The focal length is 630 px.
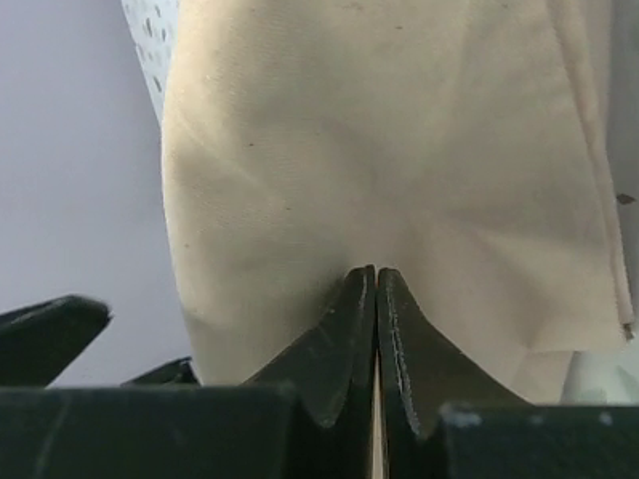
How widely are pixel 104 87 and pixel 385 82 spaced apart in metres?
0.623

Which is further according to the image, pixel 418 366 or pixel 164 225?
pixel 164 225

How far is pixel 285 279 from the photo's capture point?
0.137 meters

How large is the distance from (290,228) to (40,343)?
0.069m

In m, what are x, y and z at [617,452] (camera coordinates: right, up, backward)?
(0.015, -0.011, -0.031)

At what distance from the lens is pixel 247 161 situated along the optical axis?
0.407ft

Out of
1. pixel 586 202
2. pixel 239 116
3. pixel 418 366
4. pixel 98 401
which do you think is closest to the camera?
pixel 98 401

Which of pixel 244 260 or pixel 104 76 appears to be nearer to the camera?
pixel 244 260

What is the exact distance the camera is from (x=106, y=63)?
68.0 cm

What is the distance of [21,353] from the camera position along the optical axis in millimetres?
154

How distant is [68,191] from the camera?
720 millimetres

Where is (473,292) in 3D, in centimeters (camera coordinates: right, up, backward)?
(4.1, -1.4, -16.4)

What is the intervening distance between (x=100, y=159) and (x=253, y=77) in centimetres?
64.5

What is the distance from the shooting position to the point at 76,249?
751 mm

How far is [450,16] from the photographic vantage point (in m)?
0.122

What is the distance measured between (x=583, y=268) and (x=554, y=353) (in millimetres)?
42

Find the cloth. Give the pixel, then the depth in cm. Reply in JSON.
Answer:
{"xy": [386, 53], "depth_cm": 12.7}

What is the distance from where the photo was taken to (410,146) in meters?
0.139
